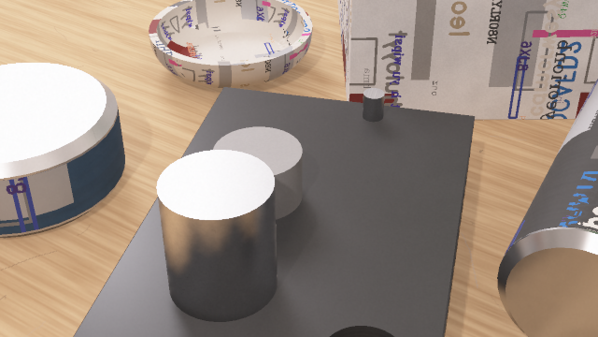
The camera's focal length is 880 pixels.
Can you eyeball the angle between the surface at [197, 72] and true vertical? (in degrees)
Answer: about 10°
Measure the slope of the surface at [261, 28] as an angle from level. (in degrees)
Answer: about 40°
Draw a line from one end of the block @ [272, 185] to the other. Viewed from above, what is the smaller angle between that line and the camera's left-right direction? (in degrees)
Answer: about 77°
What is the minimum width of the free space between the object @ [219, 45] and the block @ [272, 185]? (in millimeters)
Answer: about 32mm
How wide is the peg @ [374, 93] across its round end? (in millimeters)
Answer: about 8mm
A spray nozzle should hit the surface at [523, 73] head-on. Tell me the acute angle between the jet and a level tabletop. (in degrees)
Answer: about 0°
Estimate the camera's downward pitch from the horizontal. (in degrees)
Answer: about 35°
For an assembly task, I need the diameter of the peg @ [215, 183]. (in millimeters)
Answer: about 34mm
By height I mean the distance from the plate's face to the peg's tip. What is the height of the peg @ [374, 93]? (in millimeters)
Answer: about 11mm
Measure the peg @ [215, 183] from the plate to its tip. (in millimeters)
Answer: about 39mm
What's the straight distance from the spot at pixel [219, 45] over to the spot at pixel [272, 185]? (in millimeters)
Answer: about 222mm
